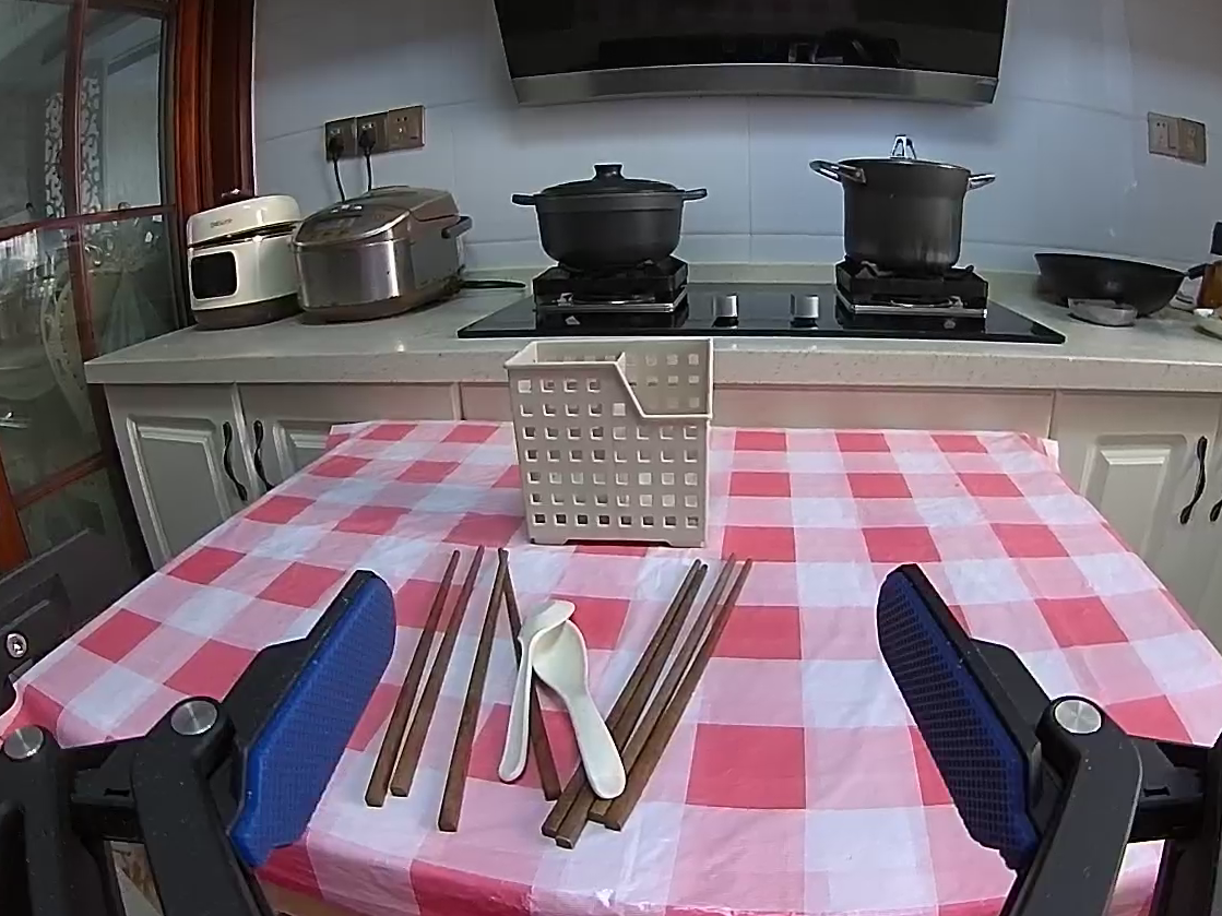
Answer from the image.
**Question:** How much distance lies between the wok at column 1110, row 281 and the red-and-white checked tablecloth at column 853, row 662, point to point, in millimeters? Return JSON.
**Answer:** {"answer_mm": 975}

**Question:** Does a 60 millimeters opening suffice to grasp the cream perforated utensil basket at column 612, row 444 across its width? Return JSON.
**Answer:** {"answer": false}

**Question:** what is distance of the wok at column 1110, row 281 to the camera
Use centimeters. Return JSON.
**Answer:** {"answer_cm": 94.8}

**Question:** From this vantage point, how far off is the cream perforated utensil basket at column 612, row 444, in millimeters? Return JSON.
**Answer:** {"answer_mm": 489}

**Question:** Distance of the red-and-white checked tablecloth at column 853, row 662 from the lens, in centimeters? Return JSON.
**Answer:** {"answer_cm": 36.3}

